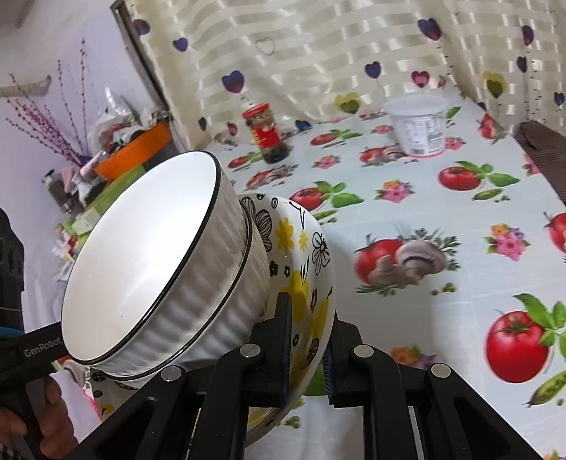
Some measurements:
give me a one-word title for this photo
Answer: tableware
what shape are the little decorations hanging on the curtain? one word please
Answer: hearts
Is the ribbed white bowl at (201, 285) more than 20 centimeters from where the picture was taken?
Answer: no
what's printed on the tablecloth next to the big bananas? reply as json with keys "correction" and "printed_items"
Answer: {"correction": "there are no big bananas on the tablecloth, the big red things are tomatoes", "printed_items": ["tomatoes", "mushrooms", "flowers", "leaves"]}
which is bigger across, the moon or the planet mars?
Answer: mars is bigger, at roughly twice the moon's diameter.
